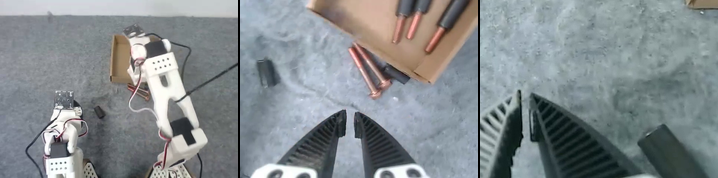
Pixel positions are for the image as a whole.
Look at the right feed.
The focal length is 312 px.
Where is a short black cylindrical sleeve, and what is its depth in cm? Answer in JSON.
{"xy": [674, 161], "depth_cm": 15.2}
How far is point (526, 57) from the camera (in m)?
0.19
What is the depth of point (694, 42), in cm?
18.7
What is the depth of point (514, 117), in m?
0.11
